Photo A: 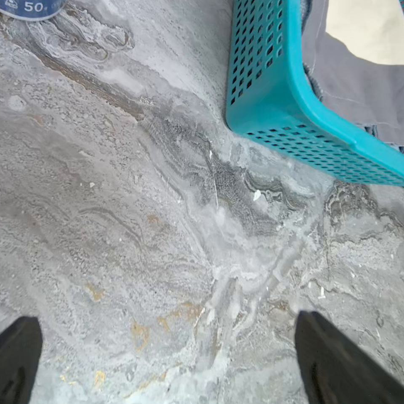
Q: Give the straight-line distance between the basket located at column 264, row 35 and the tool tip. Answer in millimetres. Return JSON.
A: {"answer_mm": 206}
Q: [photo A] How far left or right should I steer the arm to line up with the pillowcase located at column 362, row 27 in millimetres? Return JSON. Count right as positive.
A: {"right_mm": 204}
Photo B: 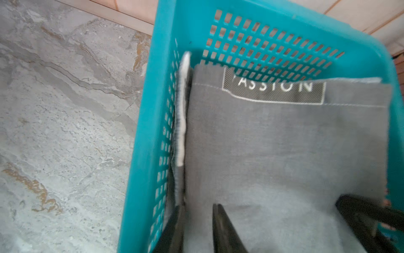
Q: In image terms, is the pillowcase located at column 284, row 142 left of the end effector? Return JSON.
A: {"answer": false}
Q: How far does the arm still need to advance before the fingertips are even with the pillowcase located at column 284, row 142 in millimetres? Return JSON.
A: {"answer_mm": 51}
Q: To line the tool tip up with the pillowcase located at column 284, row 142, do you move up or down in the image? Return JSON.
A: {"answer": "up"}
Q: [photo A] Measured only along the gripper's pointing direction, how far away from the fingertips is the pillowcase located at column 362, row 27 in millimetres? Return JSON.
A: {"answer_mm": 265}
